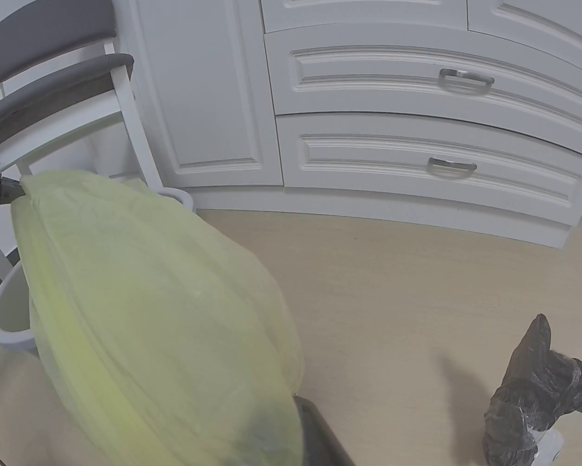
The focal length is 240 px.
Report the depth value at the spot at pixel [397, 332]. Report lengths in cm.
33.2 centimetres
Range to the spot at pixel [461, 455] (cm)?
16.8 centimetres
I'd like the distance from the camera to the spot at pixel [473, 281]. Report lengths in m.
0.405 metres
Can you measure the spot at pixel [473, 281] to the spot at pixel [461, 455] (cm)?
32.9 centimetres
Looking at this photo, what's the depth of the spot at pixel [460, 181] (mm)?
487 millimetres
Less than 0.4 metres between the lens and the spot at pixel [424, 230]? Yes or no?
no
